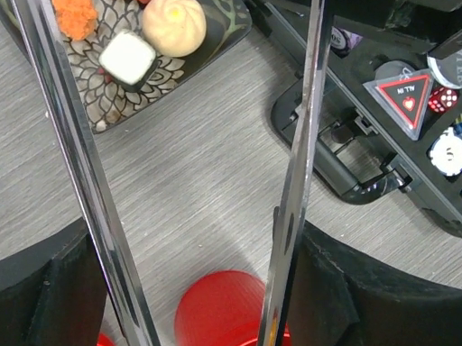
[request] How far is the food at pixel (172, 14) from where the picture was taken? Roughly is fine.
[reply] ~13 in
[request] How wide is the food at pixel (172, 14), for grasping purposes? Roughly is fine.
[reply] ~2 in
